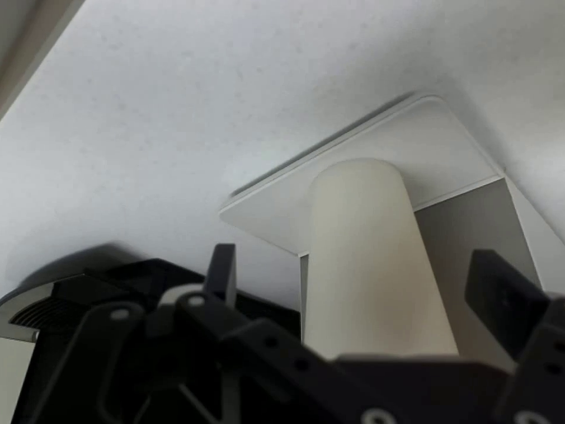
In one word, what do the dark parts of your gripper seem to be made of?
Plastic
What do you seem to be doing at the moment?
I seem to be handling a pale, rounded cylinder next to a white, box-like object.
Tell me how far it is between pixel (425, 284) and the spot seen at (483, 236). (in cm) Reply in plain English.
roughly 7.9 cm
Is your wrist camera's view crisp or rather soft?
The view is rather soft, with fine detail slightly blurred.
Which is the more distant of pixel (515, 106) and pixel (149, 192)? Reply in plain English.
Pixel (149, 192) is the more distant one.
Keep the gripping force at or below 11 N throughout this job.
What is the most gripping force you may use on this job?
I may use at most 11 N of gripping force.
